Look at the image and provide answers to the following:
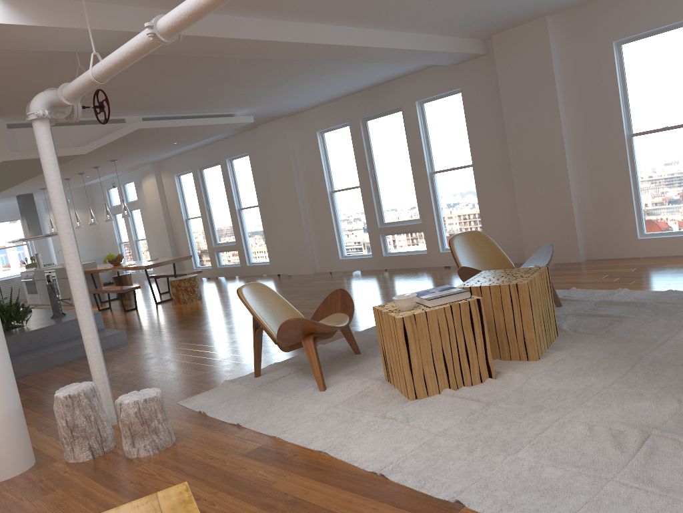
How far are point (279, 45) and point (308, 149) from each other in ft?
15.7

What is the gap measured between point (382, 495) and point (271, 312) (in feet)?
7.22

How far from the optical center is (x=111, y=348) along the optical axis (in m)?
6.89

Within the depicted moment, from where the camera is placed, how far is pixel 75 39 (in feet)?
13.2

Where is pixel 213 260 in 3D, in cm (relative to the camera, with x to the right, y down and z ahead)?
(-273, 9, 1263)

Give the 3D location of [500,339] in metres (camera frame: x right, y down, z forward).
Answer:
(1.05, 0.55, 3.91)

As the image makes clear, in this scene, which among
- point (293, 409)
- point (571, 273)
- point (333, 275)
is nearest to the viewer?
point (293, 409)

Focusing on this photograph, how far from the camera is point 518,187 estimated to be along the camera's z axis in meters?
7.23

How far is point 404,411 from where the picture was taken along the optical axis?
131 inches

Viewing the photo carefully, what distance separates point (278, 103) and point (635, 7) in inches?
183

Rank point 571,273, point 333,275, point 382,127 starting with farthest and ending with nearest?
point 333,275
point 382,127
point 571,273

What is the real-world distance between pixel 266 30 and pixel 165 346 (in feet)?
11.5

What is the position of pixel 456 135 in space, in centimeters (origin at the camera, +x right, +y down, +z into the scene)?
(155, -162, 797)

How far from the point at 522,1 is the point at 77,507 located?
5.63 meters

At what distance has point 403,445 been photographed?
2940mm

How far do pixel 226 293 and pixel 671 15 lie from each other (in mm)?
7165

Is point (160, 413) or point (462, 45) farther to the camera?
point (462, 45)

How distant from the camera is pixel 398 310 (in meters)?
3.62

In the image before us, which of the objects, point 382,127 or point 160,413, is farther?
point 382,127

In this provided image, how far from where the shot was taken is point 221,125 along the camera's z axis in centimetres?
837

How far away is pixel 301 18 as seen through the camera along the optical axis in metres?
5.03

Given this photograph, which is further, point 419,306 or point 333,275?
point 333,275

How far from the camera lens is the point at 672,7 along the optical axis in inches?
230
